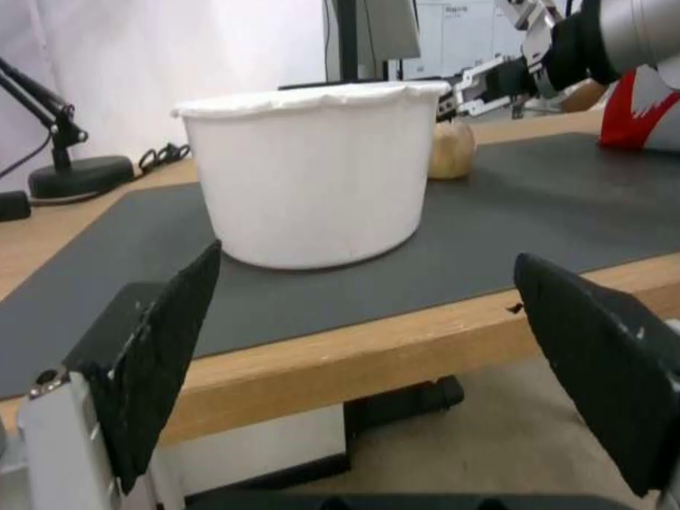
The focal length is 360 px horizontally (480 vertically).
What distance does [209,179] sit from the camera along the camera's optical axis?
0.266 m

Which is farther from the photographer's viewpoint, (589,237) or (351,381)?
(589,237)

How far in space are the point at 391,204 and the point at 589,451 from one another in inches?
46.12

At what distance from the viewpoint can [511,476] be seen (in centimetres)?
102.1

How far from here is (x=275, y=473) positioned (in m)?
1.036

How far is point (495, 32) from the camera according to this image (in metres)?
2.852

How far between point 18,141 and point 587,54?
2.902ft

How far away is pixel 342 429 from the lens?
105.4 cm

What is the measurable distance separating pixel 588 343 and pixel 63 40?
0.884 m

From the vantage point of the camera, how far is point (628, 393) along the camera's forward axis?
0.075 metres

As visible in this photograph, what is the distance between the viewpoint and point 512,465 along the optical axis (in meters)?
1.050

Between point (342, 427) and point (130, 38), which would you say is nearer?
point (130, 38)

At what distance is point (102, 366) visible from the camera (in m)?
0.071

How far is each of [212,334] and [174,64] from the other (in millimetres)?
649

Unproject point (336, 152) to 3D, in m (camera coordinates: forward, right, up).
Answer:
(0.236, -0.002, 0.050)

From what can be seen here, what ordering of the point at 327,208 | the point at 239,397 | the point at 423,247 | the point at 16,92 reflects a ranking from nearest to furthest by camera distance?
the point at 239,397 < the point at 327,208 < the point at 423,247 < the point at 16,92

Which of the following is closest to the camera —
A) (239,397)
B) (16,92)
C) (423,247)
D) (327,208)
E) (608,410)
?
(608,410)

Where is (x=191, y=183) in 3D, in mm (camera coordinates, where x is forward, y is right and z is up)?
(538, -223, 80)

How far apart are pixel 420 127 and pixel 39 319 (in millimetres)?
283

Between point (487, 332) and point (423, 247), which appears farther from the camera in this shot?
point (423, 247)

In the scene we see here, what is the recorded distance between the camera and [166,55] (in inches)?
28.02

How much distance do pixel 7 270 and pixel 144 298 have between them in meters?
0.332

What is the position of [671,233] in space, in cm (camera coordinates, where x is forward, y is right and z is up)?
(28.9, 27.0, 1.3)
